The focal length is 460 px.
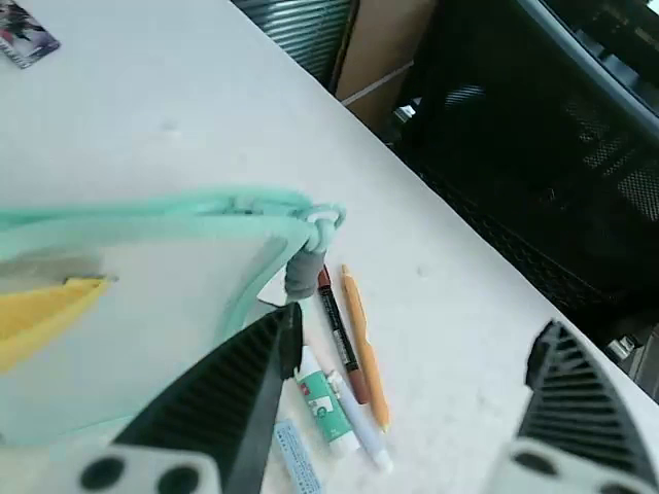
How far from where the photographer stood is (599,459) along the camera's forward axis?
7.8 centimetres

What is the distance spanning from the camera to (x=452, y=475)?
356 mm

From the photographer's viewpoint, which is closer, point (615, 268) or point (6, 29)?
point (6, 29)

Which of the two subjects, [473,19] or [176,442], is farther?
[473,19]

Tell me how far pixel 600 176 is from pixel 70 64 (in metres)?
0.559

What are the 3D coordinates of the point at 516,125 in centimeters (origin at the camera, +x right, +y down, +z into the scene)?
(21.2, -14.6, 55.6)

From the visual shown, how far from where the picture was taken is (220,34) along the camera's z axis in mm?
568

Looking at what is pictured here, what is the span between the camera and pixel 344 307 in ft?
1.340

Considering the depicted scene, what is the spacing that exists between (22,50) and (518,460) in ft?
1.782

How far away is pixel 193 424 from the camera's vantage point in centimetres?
8.5

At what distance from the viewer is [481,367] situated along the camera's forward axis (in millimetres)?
421

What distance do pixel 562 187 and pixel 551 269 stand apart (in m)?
0.151

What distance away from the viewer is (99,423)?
0.283 metres

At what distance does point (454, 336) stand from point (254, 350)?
13.83 inches

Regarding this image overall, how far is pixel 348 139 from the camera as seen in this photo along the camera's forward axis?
534 millimetres

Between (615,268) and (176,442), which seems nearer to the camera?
(176,442)

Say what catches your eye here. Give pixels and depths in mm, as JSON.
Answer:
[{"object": "small card", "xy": [23, 46], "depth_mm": 446}, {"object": "small packet", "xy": [293, 453], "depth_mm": 319}, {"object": "orange pen", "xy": [366, 351], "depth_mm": 385}, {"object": "brown pen", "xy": [340, 341], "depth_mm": 385}]

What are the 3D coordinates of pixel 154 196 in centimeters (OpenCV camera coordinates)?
(-16.0, -4.5, 40.6)
